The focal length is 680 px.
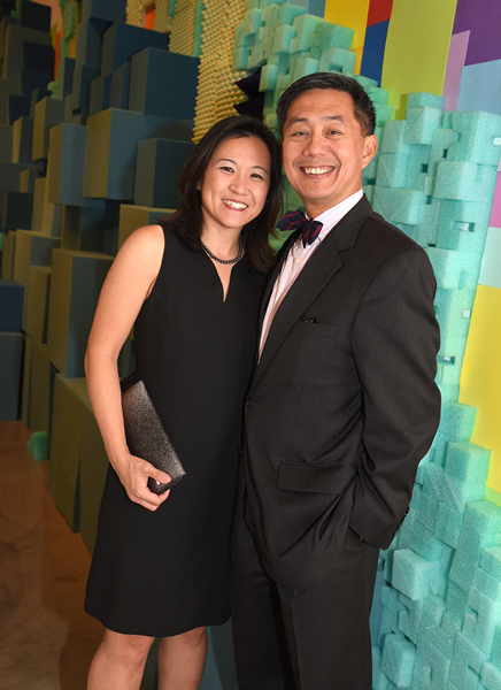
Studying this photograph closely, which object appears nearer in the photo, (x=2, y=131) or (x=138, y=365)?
(x=138, y=365)

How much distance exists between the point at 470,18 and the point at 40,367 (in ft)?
10.4

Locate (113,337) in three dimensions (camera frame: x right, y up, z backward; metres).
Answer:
(-0.31, 0.02, -1.55)

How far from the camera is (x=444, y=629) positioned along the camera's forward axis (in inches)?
59.3

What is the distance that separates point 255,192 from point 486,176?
1.67 ft

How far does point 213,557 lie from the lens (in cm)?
167

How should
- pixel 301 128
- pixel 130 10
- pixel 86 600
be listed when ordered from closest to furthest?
1. pixel 301 128
2. pixel 86 600
3. pixel 130 10

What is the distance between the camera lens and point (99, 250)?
3.84 meters

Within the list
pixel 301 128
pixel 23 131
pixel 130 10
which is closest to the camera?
pixel 301 128

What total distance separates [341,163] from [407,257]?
29 cm

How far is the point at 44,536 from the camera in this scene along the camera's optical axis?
3123 mm

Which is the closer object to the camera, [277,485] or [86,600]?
[277,485]

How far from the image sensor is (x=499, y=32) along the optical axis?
145 cm

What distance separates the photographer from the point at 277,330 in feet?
4.34

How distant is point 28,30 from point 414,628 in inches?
228

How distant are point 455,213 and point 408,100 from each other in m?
0.32

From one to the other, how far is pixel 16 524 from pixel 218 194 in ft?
7.47

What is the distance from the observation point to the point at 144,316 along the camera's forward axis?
1597mm

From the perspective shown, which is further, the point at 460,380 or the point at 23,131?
the point at 23,131

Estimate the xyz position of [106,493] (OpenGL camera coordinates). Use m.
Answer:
(-0.35, -0.37, -1.67)

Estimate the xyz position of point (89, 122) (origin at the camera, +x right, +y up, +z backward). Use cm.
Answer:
(-84, 115, -353)

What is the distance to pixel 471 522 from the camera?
1438mm

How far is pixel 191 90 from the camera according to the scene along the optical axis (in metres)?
3.23
